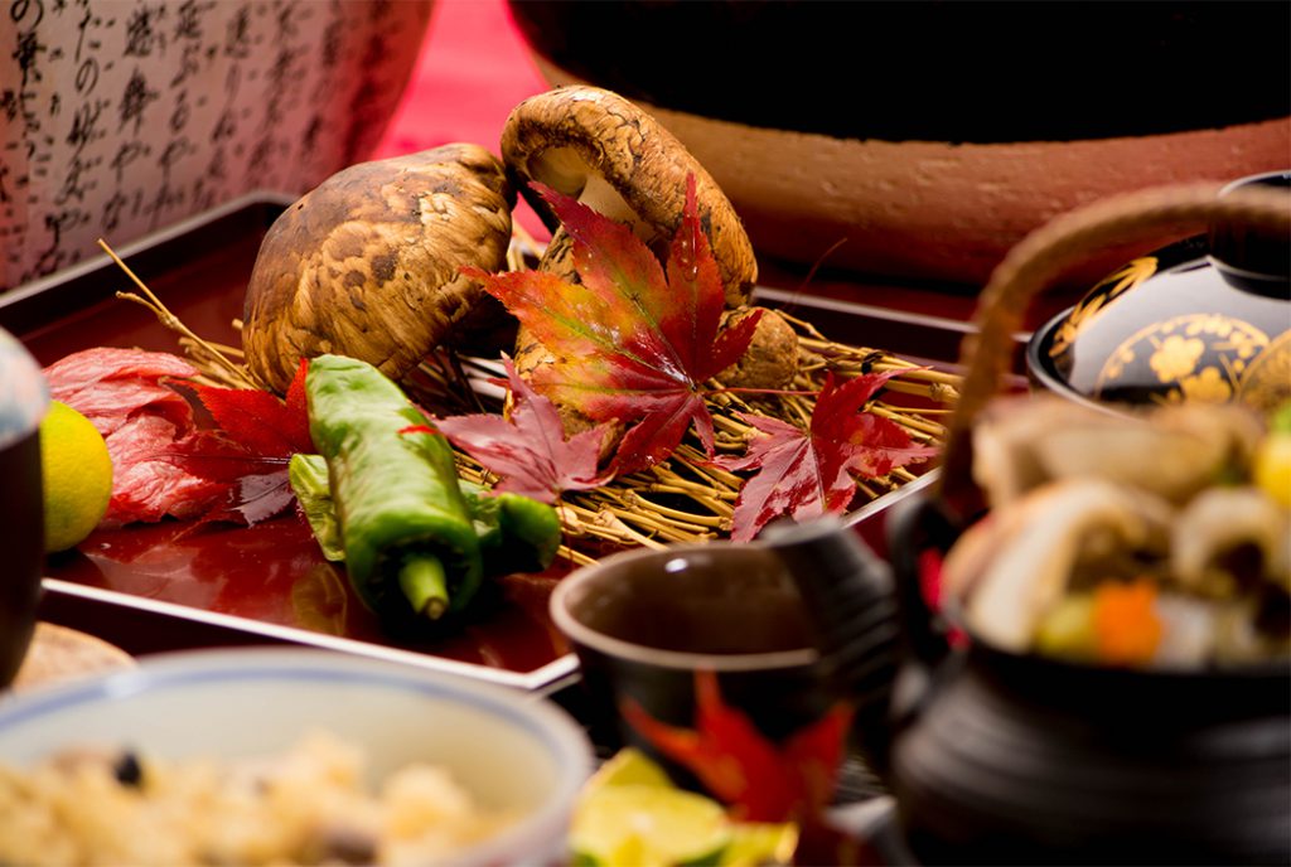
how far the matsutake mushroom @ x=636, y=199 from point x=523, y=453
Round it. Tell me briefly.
Just about 10 cm.

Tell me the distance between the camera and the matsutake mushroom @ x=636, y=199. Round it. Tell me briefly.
65 cm.

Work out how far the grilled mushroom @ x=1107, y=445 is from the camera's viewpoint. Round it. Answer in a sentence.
Its depth is about 40 cm.

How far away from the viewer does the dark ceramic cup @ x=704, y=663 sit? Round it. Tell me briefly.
About 45 cm.

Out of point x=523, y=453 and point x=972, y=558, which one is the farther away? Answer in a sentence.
Point x=523, y=453, it's more distant.

